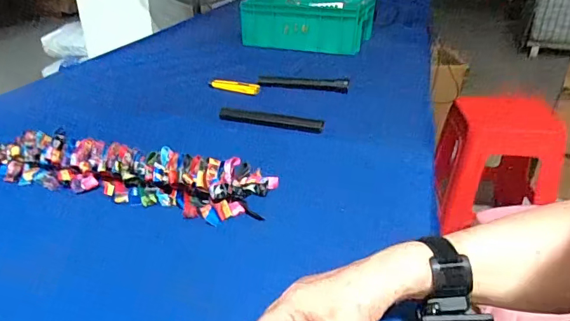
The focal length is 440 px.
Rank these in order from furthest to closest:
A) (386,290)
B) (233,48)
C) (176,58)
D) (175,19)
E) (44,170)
(175,19) > (233,48) > (176,58) > (44,170) > (386,290)

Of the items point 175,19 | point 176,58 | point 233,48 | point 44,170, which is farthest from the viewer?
point 175,19

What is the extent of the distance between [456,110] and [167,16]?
138.1 cm

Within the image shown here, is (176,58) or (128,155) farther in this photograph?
(176,58)

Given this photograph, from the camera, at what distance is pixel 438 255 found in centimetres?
39.5

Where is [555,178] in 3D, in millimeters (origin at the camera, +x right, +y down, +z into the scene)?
(1122, 75, 1883)

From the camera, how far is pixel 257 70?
1.49m

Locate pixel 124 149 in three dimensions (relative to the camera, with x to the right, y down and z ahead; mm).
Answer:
(-274, -18, 730)

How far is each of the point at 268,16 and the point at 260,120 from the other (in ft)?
2.14

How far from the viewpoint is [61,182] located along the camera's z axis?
26.61 inches

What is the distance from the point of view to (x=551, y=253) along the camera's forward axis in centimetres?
38.5

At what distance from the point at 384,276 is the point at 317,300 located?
2.47 inches

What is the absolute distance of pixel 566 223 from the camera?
1.311 ft

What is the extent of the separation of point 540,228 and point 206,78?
1019 mm

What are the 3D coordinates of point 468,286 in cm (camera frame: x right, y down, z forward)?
(16.1, 11.1, 39.4)

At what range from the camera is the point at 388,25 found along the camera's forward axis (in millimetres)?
1607

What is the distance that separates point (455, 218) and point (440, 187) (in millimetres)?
133

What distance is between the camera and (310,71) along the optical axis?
1.51 meters

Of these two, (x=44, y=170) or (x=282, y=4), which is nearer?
(x=44, y=170)

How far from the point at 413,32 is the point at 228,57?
0.70 m

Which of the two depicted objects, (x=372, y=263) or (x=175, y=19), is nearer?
(x=372, y=263)

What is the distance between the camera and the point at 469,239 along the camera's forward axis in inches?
15.95

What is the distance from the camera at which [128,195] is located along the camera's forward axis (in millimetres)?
647
